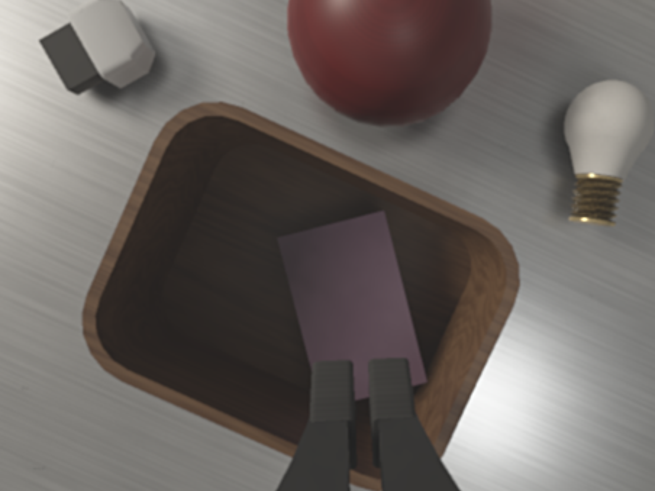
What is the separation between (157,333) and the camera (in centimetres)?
23.5

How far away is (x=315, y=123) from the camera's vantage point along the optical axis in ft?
0.829

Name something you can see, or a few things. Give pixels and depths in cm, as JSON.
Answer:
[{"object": "plug", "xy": [99, 47], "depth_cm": 23.7}, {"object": "ball", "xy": [389, 19], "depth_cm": 18.5}, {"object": "bin", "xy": [228, 293], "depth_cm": 25.3}, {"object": "bulb", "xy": [605, 145], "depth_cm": 22.1}, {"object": "block", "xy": [351, 296], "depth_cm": 23.0}]

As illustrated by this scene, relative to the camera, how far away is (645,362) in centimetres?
24.8

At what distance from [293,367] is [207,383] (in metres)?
0.049

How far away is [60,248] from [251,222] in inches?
2.95

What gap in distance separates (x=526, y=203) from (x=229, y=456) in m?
0.152

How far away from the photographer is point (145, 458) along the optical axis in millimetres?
260

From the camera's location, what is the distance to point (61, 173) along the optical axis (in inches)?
10.18

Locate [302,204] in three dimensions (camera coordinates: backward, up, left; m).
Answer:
(-0.251, 0.015, 0.009)

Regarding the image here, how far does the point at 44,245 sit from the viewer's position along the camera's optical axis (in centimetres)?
26.0

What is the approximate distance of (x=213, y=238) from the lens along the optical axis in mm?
253

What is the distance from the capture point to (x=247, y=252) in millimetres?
252

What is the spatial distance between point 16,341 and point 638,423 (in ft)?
0.801

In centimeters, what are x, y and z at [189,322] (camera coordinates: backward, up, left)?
(-25.4, -2.9, 5.3)
